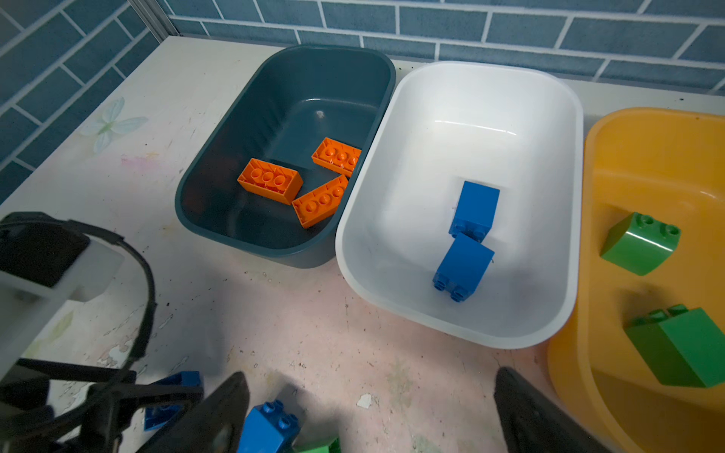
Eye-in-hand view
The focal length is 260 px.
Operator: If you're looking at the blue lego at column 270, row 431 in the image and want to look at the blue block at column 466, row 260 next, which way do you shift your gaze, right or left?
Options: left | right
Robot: right
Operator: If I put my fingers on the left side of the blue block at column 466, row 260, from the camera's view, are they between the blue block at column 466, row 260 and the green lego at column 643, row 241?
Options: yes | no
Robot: no
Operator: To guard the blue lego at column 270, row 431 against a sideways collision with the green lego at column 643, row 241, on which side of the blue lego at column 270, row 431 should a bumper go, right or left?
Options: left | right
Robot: right
